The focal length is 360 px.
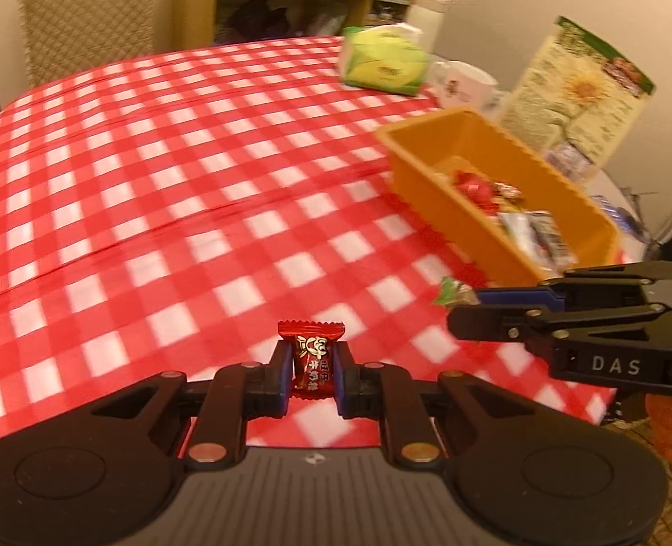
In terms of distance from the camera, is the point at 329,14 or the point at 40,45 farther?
the point at 329,14

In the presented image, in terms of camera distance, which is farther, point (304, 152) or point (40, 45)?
point (40, 45)

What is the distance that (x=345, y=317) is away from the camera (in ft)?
0.918

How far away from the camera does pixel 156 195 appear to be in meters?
0.311

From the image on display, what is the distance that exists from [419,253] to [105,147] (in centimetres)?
36.4

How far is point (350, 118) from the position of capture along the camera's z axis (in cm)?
47.1

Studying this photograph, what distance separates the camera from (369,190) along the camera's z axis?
1.233ft

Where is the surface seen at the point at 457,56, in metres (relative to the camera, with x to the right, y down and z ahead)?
(0.496, -0.847, 1.193)

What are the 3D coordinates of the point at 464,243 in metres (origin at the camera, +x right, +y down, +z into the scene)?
(0.126, -0.028, 0.341)

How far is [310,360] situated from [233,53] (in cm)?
62.3

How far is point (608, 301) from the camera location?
0.161 m

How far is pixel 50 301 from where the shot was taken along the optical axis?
220mm

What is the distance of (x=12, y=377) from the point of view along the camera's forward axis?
0.580 ft

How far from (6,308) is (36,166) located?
0.195 meters

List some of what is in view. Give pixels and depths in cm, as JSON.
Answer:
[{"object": "checked tablecloth", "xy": [153, 186], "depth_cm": 31.8}]

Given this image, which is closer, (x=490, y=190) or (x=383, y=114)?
(x=490, y=190)

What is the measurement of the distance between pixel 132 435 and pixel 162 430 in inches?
0.44

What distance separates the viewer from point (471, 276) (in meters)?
0.337
